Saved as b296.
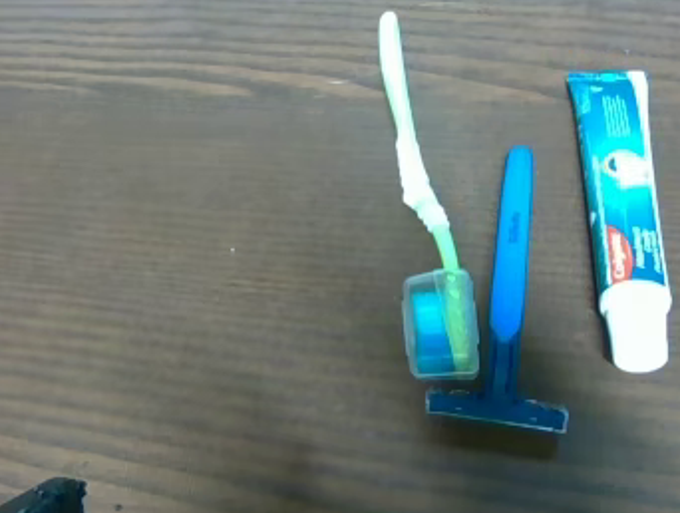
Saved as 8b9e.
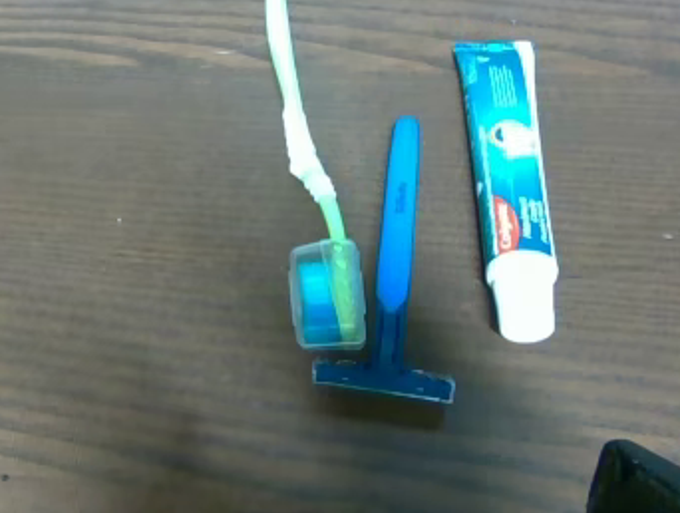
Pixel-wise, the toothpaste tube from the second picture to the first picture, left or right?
Right.
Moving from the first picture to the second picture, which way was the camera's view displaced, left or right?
Right.
